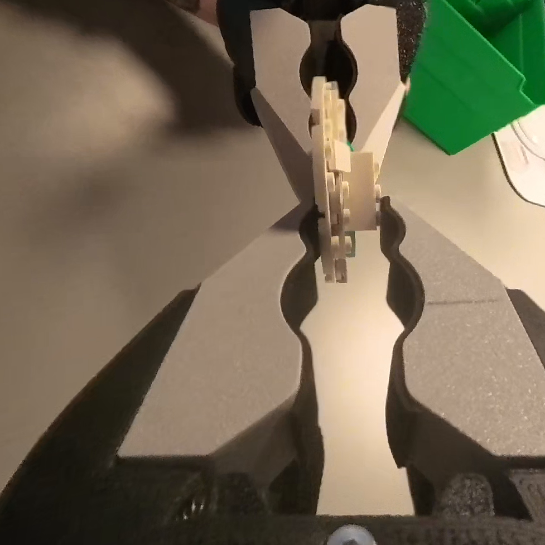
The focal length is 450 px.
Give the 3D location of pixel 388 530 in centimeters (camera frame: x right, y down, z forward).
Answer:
(1.4, 3.0, 5.3)

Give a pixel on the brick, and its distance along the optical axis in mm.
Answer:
(364,187), 129 mm

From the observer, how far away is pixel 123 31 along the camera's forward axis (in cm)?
28.3

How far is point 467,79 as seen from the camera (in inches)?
12.81

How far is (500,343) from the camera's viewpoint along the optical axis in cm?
7.6

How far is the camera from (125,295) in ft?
0.74

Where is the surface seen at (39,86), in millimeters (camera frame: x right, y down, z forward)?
(-112, -95, 246)

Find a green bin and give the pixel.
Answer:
[457, 8]

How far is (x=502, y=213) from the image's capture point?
0.41 m

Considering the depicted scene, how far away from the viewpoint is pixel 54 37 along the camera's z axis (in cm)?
25.9

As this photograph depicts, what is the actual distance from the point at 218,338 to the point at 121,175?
0.18 metres

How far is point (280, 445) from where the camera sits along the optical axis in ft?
0.24

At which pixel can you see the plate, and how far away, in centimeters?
(326, 147), 11.4 centimeters

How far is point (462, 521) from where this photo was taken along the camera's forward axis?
52 mm
